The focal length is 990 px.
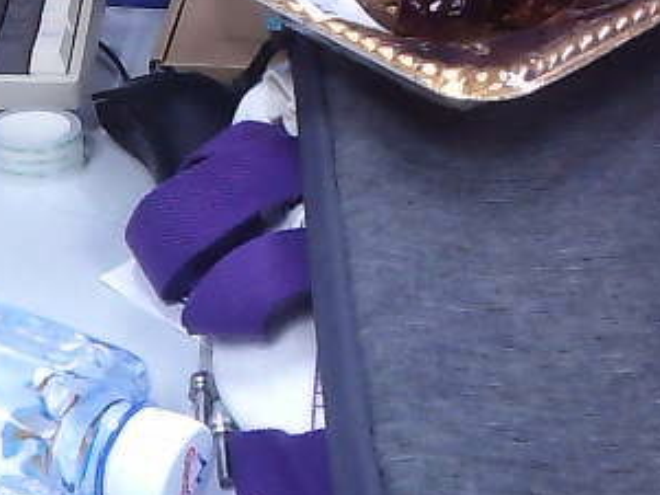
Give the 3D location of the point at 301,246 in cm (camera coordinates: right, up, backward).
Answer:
(-0.9, 0.0, -31.4)

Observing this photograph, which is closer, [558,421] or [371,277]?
[558,421]

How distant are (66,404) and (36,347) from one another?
0.081 ft

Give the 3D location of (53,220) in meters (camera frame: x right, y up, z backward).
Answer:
(-0.120, 0.012, -0.427)

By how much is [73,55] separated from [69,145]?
58 millimetres

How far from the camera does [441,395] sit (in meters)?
0.239

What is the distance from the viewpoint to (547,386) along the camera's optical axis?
0.796 ft

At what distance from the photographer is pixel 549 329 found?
262mm

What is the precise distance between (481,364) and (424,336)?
1.7 centimetres

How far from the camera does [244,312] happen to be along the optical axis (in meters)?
0.311

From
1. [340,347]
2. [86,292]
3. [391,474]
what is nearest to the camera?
[391,474]

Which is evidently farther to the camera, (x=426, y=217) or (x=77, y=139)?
(x=77, y=139)

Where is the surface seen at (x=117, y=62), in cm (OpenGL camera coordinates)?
(-12.3, 10.7, -58.3)

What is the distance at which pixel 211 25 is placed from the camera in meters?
0.573

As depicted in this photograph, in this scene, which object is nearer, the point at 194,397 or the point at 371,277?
the point at 371,277

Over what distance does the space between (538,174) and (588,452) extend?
12.0 centimetres

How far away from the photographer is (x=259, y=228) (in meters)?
0.352

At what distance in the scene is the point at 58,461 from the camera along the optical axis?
248 millimetres

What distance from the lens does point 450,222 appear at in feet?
0.986

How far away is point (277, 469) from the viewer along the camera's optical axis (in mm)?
277

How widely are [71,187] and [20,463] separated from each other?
224 mm

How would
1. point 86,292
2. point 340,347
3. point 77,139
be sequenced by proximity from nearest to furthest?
point 340,347
point 86,292
point 77,139

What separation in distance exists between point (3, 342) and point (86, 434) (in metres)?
0.041
